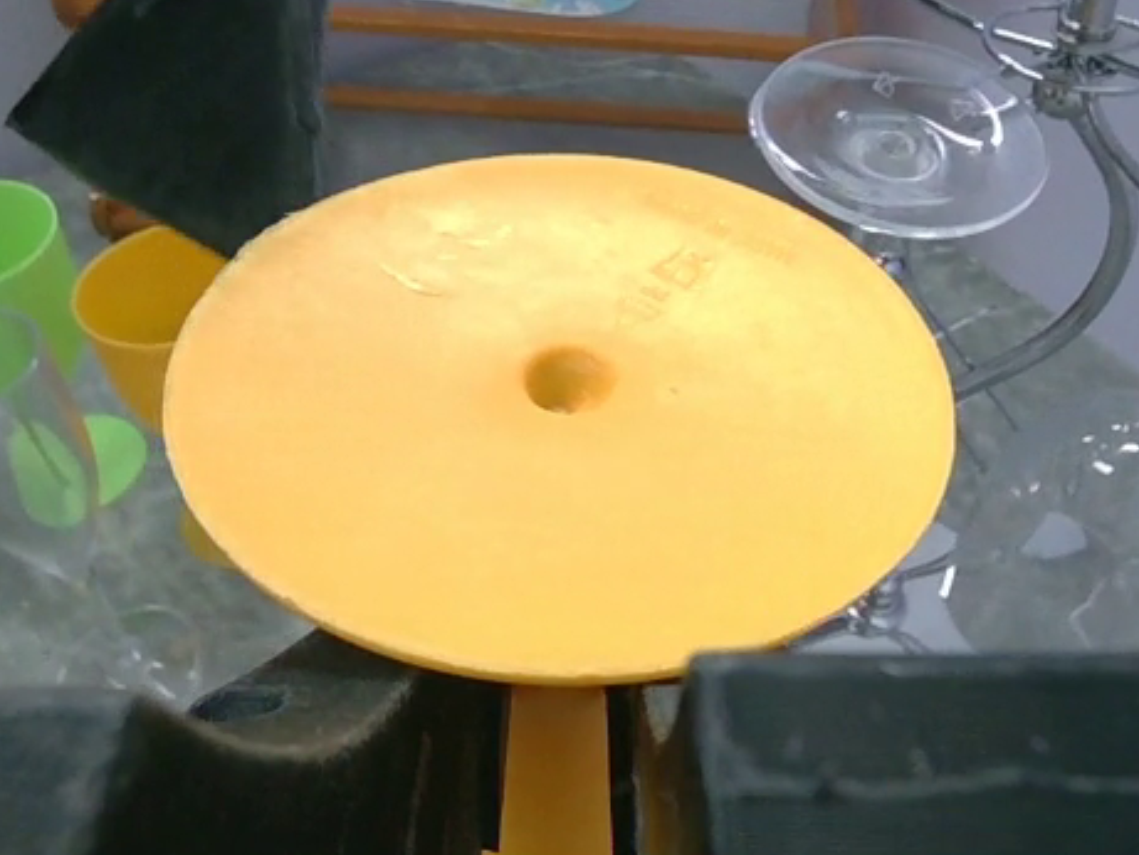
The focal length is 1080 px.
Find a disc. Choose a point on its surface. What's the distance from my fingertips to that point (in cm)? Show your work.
Where the fingertips would meet: at (568, 508), depth ≈ 14.9 cm
Disc: at (527, 408), depth ≈ 9.9 cm
Forward = object depth - fingertip depth = 9.9 - 14.9 = -5.0 cm
Right of the fingertips ≈ -0.2 cm
Down from the fingertips ≈ -1.5 cm
Distance = √(forward² + right² + down²) = √((-5.0)² + (-0.2)² + (-1.5)²) = 5.2 cm
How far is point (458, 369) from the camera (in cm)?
10.3
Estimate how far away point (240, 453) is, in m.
0.093
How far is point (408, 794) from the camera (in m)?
0.062
